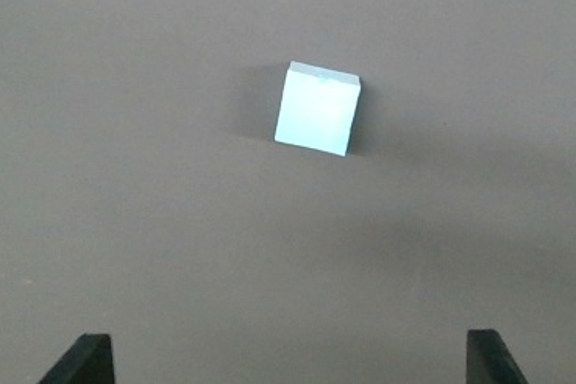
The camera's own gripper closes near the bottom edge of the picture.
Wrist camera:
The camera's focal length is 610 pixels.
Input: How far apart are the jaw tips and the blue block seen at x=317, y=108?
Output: The fingertips are 324 millimeters from the blue block seen at x=317, y=108.
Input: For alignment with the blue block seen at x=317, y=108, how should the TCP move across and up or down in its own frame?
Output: The in-plane displacement from the gripper axis to the blue block seen at x=317, y=108 amounts to 1 millimeter to the left and 61 millimeters up.
